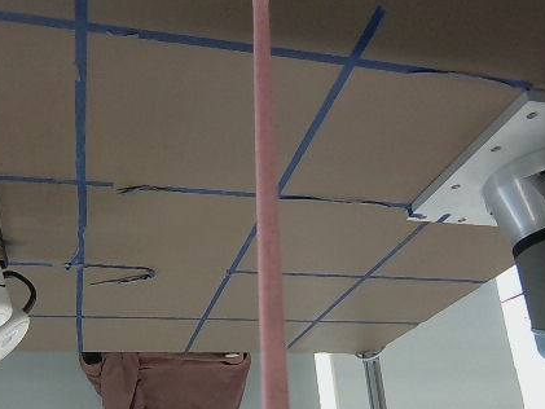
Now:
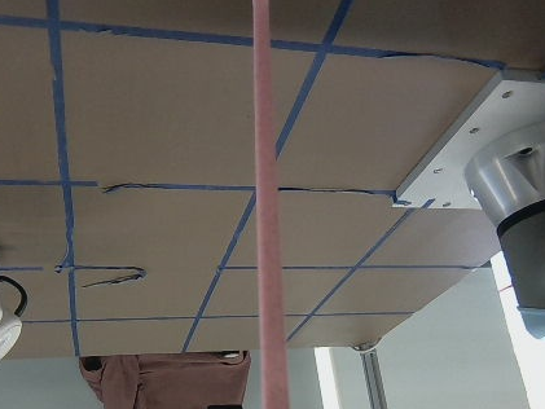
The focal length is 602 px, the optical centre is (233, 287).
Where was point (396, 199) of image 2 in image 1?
[412, 213]
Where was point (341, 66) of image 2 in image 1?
[366, 80]
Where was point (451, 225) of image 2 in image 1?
[465, 241]
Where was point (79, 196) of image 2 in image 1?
[94, 195]
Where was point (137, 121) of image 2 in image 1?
[158, 124]
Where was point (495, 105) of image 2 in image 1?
[518, 125]
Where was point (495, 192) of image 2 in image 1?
[513, 211]
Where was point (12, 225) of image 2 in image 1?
[24, 222]
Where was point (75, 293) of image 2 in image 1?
[83, 290]
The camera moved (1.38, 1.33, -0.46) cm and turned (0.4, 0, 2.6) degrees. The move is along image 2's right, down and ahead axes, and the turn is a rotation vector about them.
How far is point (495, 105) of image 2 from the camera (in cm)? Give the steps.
Match in image 1: (518, 125)
Lens distortion: small
With the camera's turn undone = (518, 125) rotated by (-0.4, 0, -2.6) degrees = (510, 117)
Parallax in x = 510 − 495 = 15 px
Pixels from centre = 510 − 233 = 277 px
Depth = (focal length × move right − pixels from centre × move ahead) ÷ parallax = (602 × 1.38 − 277 × (-0.46)) ÷ 15 = (830.76 − (-127.42)) ÷ 15 = 958.18 ÷ 15 = 63.9 cm
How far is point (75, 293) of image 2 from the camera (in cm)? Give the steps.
Match in image 1: (83, 290)
Lens distortion: small
With the camera's turn undone = (83, 290) rotated by (-0.4, 0, -2.6) degrees = (83, 301)
Parallax in x = 83 − 75 = 8 px, too small to triangulate
Estimated depth ≈ 100.8 cm
